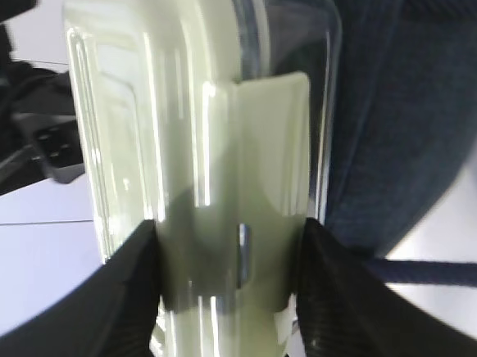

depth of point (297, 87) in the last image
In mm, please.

88 millimetres.

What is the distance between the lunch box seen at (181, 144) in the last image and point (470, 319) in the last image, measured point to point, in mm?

316 millimetres.

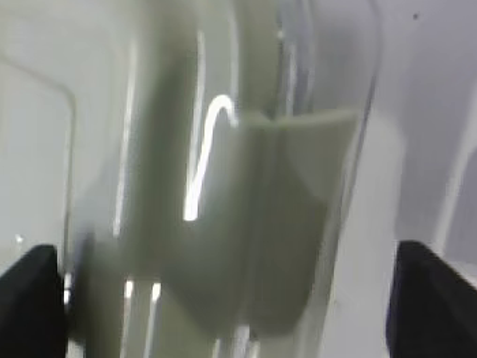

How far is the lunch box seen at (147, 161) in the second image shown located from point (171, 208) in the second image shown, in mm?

8 millimetres.

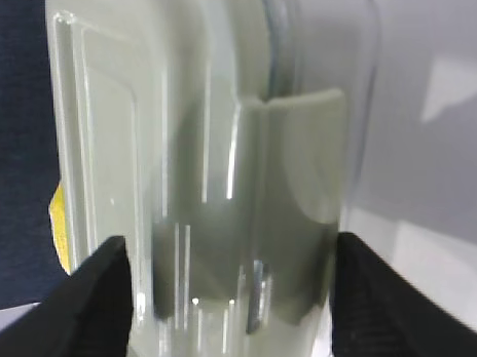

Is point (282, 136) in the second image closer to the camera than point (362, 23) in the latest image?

Yes.

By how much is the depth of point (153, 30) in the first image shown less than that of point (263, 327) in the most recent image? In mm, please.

26 millimetres.

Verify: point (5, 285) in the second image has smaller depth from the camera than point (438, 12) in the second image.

Yes.

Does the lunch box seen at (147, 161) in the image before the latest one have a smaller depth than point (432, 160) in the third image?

Yes.

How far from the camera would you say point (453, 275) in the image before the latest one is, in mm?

104 millimetres.

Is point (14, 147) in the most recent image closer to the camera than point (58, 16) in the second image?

No.

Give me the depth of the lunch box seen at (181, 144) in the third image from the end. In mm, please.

92 millimetres.

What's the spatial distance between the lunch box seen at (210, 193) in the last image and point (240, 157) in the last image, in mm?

11 millimetres.

